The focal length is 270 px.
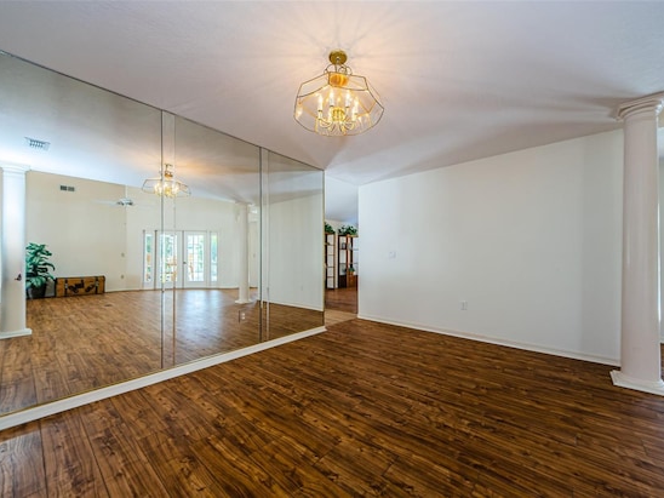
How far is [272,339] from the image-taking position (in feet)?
12.7

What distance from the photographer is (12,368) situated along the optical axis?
2.44 metres

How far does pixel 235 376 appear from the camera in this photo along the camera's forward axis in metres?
2.86

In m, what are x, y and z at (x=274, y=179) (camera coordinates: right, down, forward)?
(-0.86, -1.05, 4.17)

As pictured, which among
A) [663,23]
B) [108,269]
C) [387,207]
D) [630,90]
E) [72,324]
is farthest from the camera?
[387,207]

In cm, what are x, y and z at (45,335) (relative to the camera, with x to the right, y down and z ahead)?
(-257, 77, 255)

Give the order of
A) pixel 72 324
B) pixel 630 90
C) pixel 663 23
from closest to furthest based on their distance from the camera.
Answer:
pixel 663 23
pixel 630 90
pixel 72 324

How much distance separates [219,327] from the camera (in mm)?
3856

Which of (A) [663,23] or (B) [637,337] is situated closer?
(A) [663,23]

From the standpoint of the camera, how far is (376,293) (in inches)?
203

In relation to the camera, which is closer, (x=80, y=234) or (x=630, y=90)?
(x=630, y=90)

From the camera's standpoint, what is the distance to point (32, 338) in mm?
2462

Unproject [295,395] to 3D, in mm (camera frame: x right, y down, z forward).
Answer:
(-319, 1298, 2418)

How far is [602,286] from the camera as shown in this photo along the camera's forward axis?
3.04m

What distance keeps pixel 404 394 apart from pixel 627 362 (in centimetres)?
222

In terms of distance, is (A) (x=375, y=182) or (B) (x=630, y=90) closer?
(B) (x=630, y=90)

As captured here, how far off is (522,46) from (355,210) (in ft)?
24.6

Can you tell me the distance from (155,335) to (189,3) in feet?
10.5

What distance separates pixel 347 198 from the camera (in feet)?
25.4

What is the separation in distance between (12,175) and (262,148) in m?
2.35

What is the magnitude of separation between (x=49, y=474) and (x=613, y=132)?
18.6ft

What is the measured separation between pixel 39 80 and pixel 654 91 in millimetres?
5197

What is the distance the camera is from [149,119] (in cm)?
286
